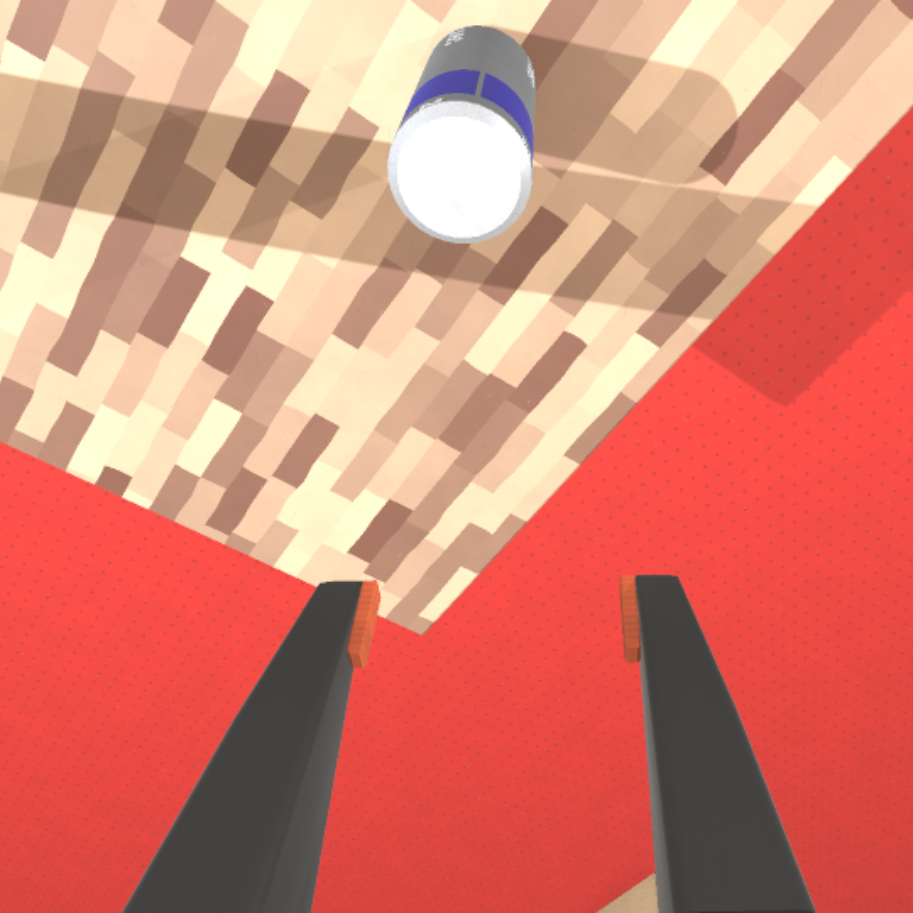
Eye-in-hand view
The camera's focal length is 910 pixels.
Estimate the straight-line distance from the gripper tips to the spot at pixel [785, 71]. No need to be exact. Reply in plain English. -> Straight-line range from the fingertips to the spot at pixel [785, 71]: 38 centimetres.
Is the can at [467, 137] within a radius of 10 centimetres around the gripper fingertips? Answer yes or no. -> No.
Report the distance the spot at pixel [628, 112] lies ahead of the fingertips along the gripper's heading. No need to be exact. Answer in a sentence. -> To be level with the spot at pixel [628, 112], the gripper must still advance 36 centimetres.
